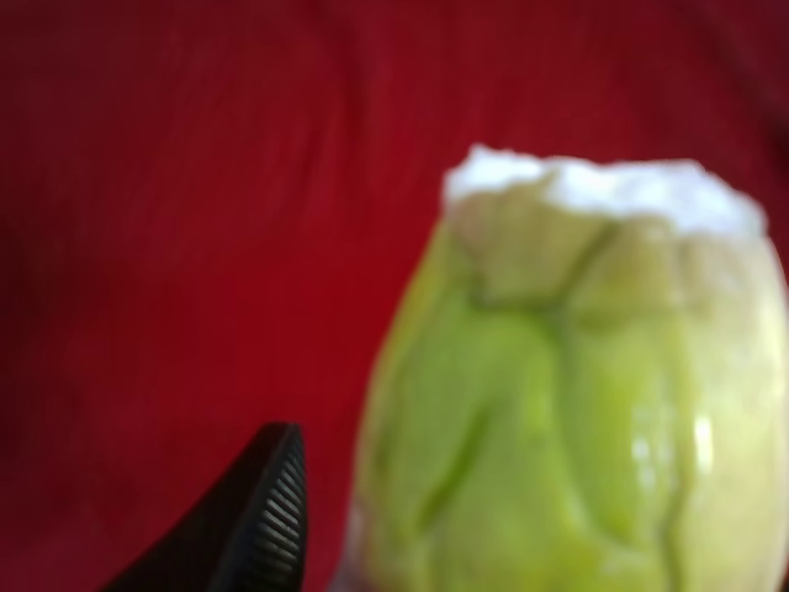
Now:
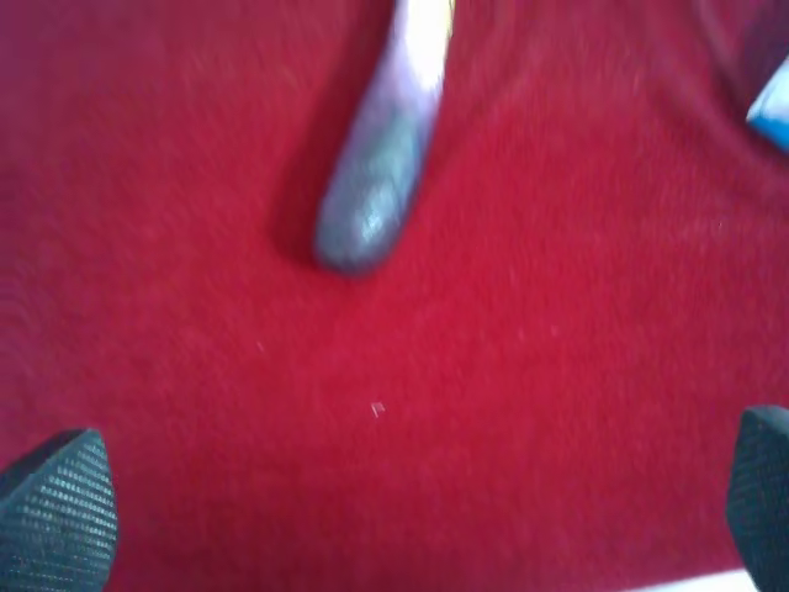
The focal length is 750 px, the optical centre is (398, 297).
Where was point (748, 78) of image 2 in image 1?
out of view
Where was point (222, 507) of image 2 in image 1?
out of view
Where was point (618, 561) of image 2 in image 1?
out of view
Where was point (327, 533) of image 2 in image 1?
out of view
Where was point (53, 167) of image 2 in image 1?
out of view
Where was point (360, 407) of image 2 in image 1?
out of view
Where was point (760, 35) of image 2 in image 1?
out of view
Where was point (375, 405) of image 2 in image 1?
out of view
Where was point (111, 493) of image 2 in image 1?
on the gripper
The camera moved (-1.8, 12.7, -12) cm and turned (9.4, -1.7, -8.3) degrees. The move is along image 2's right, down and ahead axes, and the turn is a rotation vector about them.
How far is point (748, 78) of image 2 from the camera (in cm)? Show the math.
Same point in image 1: out of view, so can't triangulate
Depth ~ 41.8 cm
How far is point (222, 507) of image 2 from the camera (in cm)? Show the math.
Same point in image 1: out of view, so can't triangulate
Depth ~ 38.1 cm
